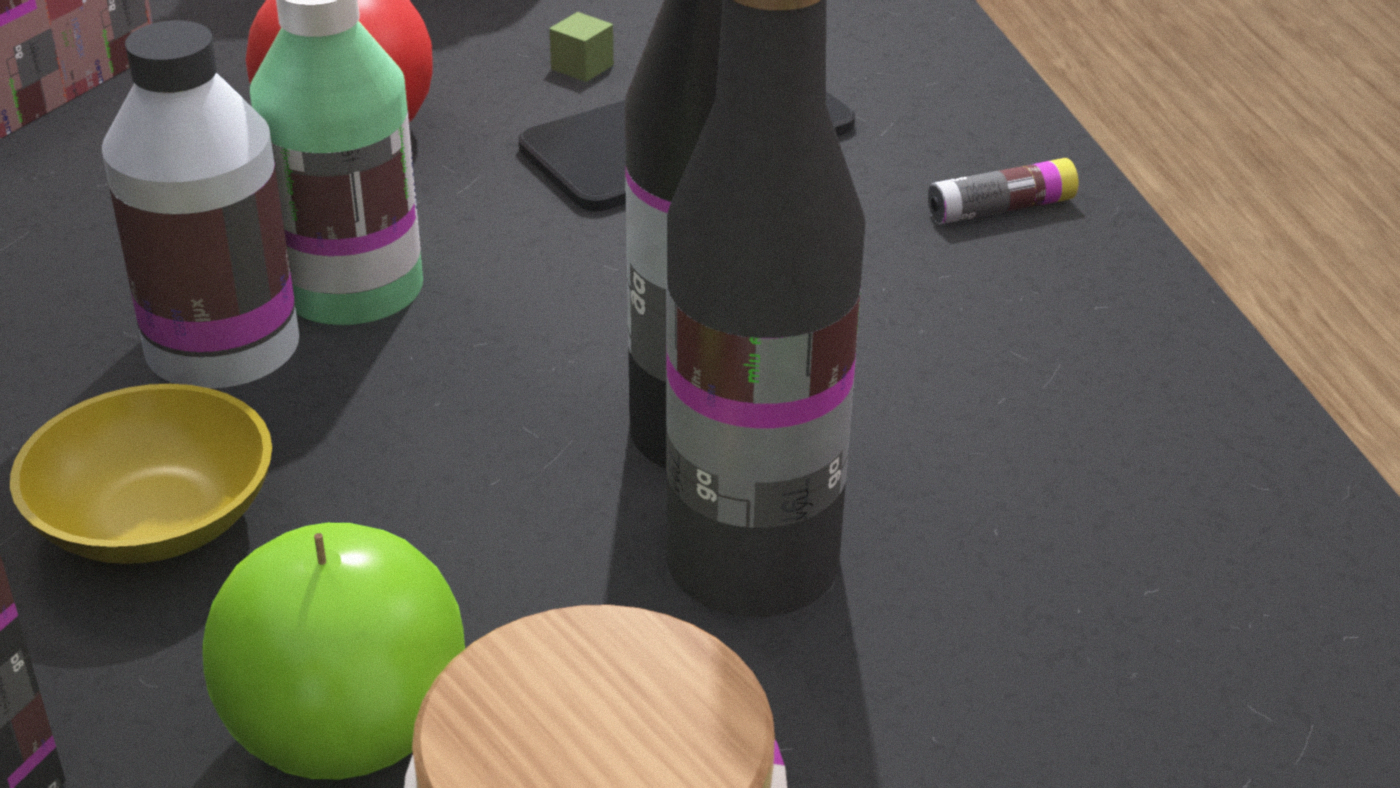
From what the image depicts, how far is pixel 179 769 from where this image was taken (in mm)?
577

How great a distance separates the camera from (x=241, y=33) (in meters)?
0.962

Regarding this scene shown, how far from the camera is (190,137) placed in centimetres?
67.2

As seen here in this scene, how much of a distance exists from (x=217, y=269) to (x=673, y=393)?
201 mm

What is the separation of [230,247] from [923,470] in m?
0.267

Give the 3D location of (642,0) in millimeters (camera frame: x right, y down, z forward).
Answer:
(-30, -207, 997)

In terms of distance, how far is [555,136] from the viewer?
86.7 cm

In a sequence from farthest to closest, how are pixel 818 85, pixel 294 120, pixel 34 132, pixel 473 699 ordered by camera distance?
pixel 34 132
pixel 294 120
pixel 818 85
pixel 473 699

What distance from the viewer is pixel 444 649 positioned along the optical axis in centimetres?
55.3

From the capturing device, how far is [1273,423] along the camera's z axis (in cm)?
71.8

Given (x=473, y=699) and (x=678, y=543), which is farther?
(x=678, y=543)

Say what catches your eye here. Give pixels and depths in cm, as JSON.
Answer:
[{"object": "bottle", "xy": [340, 164], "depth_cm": 71.8}, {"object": "battery", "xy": [1002, 191], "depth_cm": 82.2}]

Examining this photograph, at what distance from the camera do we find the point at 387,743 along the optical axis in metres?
0.546

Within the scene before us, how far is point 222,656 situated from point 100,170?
0.384 m

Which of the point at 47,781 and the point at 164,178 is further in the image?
the point at 164,178

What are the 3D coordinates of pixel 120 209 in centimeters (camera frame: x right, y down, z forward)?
(-21.1, -6.7, 69.0)

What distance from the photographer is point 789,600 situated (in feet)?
2.069

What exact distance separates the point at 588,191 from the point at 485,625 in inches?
10.31
